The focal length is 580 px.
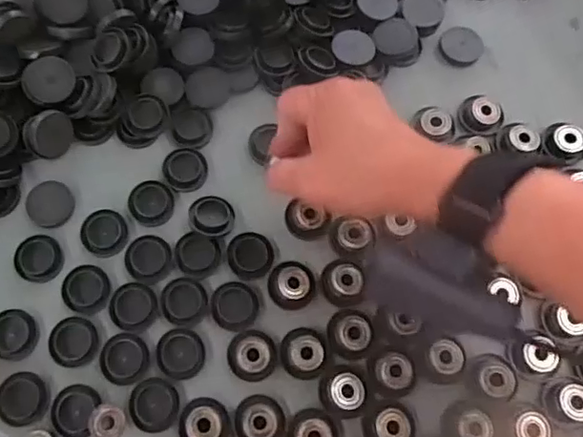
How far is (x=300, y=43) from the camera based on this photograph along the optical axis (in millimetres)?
436

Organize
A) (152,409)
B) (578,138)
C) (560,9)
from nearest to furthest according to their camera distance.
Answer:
(152,409), (578,138), (560,9)

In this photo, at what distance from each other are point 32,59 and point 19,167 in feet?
0.26

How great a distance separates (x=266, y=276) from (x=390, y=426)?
121 millimetres

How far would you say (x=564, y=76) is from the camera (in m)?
0.47

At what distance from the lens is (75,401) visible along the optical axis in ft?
1.17

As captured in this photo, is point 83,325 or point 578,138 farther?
point 578,138

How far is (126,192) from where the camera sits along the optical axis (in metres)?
0.40

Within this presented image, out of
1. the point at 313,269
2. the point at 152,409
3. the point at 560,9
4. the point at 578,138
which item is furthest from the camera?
the point at 560,9

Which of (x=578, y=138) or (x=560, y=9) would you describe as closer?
(x=578, y=138)

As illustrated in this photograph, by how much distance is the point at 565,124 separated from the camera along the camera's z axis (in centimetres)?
44.8

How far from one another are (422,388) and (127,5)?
0.34 metres

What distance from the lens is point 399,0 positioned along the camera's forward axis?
0.47 meters

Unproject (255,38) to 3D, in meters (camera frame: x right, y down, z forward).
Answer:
(-0.028, -0.137, 0.437)

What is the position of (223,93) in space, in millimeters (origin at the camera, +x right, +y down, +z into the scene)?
(-52, -95, 430)

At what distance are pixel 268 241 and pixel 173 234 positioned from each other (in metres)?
0.07

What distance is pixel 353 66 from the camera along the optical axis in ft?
1.43

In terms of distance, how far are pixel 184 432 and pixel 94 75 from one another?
24.8cm

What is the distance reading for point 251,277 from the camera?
0.39m

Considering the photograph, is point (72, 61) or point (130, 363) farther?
point (72, 61)

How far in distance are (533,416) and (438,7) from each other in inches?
12.08

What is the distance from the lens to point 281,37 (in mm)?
435

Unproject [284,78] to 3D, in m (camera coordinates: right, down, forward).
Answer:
(-0.006, -0.104, 0.430)
